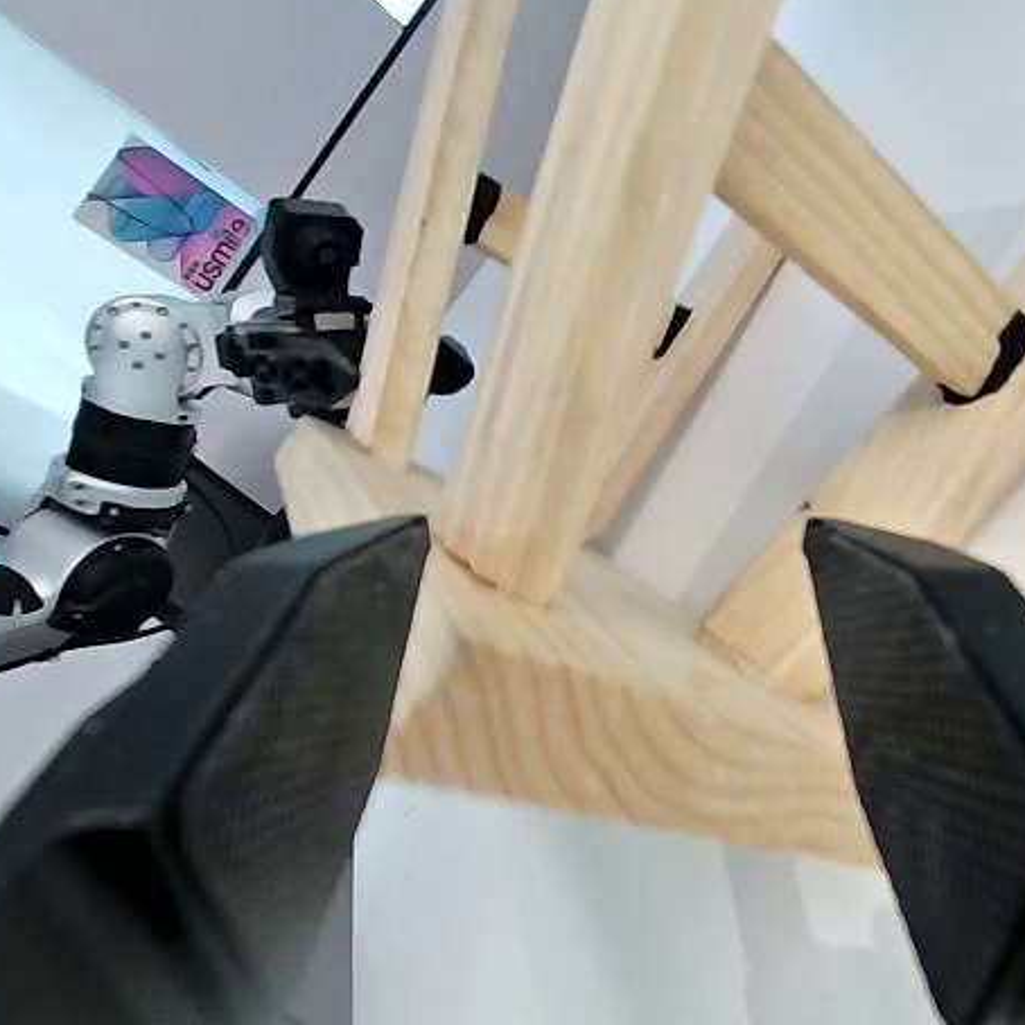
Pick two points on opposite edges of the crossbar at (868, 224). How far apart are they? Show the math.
True span ≈ 2.9 cm
Edge pixels: (815, 278), (907, 186)
Span in the image = sqrt((907 - 815)^2 + (278 - 186)^2) = 130 px
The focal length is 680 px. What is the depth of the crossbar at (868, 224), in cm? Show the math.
Depth = focal length * true span / span in the image = 680 * 2.9 / 130 = 15.2 cm
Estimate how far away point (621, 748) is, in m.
0.127
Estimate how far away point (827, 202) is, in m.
0.149
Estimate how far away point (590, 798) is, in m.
0.127
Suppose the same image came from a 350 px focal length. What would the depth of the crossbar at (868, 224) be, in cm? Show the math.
Depth = focal length * true span / span in the image = 350 * 2.9 / 130 = 7.8 cm
